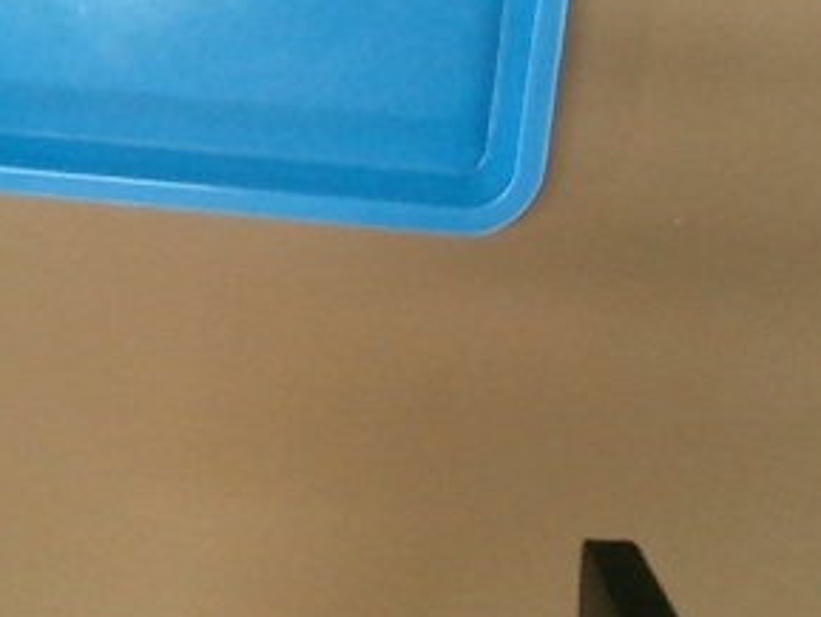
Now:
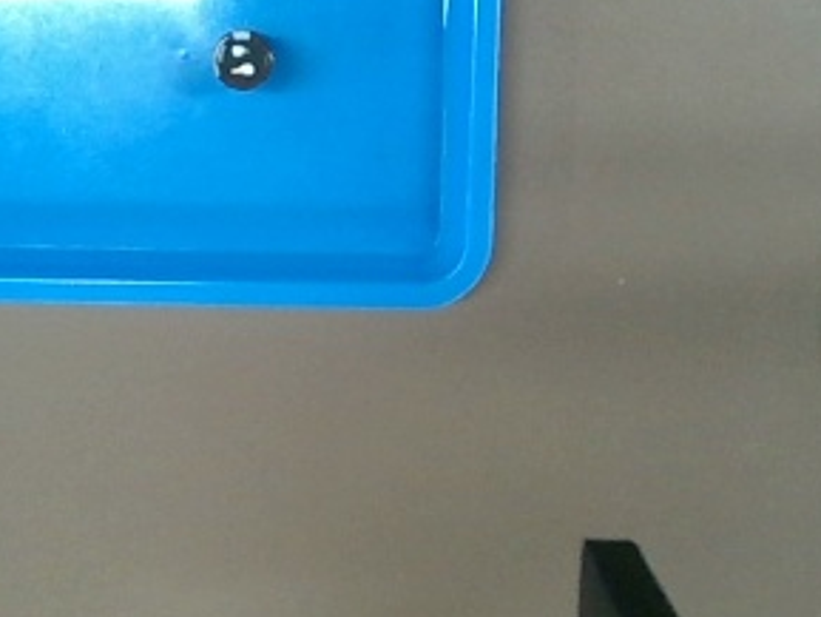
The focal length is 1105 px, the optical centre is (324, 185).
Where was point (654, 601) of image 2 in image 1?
on the gripper
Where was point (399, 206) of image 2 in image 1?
[444, 120]
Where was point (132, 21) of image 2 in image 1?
out of view
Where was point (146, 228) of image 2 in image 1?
[166, 124]
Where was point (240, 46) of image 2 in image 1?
out of view
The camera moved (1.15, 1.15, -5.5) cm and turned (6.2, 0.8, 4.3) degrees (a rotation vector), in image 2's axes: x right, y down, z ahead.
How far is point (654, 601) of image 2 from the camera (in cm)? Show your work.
In image 1: it moves with the camera, so can't triangulate
Depth ≈ 13.2 cm
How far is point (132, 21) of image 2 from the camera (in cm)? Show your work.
In image 1: out of view, so can't triangulate
Depth ≈ 59.6 cm
